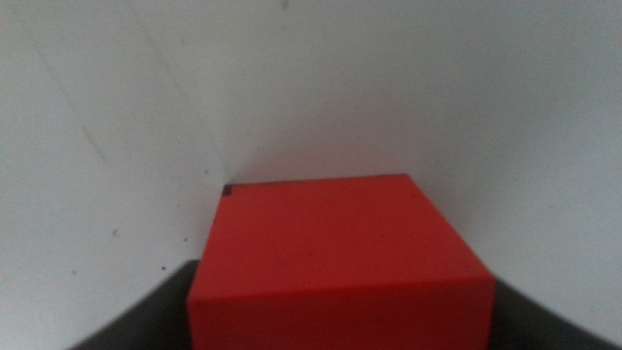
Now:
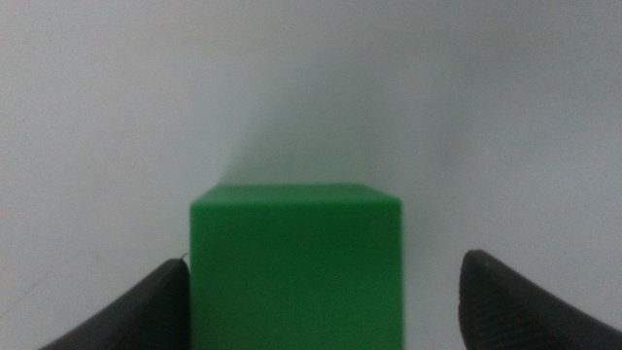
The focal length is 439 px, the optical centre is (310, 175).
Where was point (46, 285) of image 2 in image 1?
out of view
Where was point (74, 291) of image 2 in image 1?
out of view
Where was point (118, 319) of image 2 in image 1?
on the gripper
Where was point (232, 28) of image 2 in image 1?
out of view
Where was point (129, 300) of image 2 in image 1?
on the gripper
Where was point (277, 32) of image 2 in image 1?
out of view
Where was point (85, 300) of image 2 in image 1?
out of view
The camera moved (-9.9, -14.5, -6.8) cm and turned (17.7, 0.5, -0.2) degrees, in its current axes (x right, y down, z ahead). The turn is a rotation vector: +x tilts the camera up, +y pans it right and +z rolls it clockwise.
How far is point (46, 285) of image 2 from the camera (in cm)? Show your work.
Match in image 1: out of view, so can't triangulate
Estimated depth ≈ 16.1 cm
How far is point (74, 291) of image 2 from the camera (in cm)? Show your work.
Match in image 1: out of view, so can't triangulate
Estimated depth ≈ 16.2 cm
